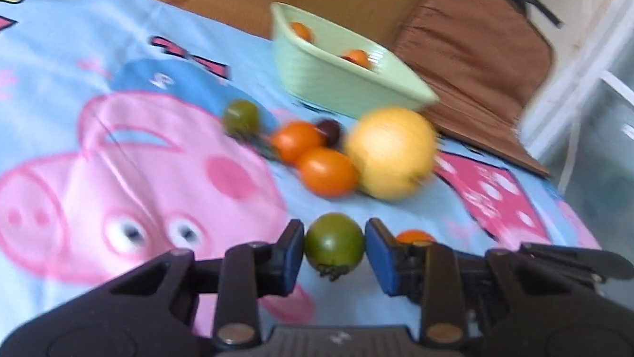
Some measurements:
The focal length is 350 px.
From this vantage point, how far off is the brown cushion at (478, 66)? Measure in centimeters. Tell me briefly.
Depth: 58.5 centimeters.

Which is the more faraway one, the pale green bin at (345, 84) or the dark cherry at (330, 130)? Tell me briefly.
The pale green bin is farther.

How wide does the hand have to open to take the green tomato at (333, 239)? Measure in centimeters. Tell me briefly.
Around 2.7 centimeters, I'd say.

